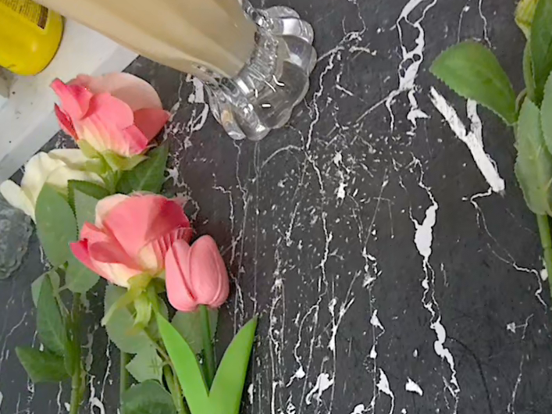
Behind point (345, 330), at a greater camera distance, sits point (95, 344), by 0.169 m.
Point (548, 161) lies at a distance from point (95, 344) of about 0.379 m.
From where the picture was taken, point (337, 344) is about 0.300 m away.
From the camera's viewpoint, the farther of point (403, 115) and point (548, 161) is point (403, 115).
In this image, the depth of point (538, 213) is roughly 0.225 m.
